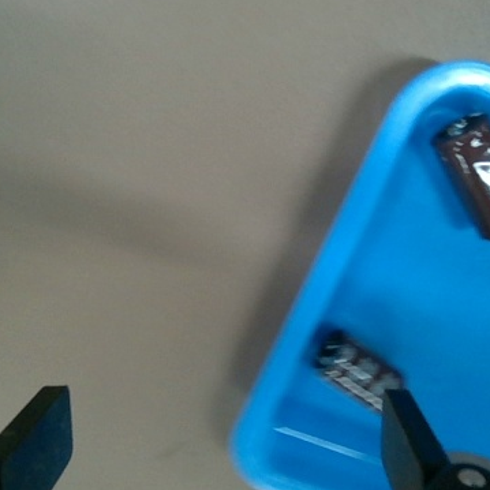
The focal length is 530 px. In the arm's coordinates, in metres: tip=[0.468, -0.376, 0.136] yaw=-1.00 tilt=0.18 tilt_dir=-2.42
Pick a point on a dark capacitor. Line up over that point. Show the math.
Dark capacitor: pixel (475, 160)
Going straight down, the gripper lands at: (234, 265)
Gap right in the image: about 0.119 m
Gap up in the image: about 0.061 m
Image right, in the arm's axes = (cos(yaw), sin(yaw)) = (cos(-1.00), sin(-1.00)) = (0.540, -0.841)
Image up, in the arm's axes = (-sin(yaw), cos(yaw)) = (0.841, 0.540)
Move = gap right * image right + gap up * image up = 0.119 * (0.540, -0.841) + 0.061 * (0.841, 0.540) = (0.116, -0.067) m
Goal = tip + move = (0.468, -0.376) + (0.116, -0.067) = (0.584, -0.443) m
Length of the move = sqrt(0.116^2 + (-0.067)^2) = 0.134 m
Already lined up (within 0.02 m)? 0.134 >= 0.02, so no
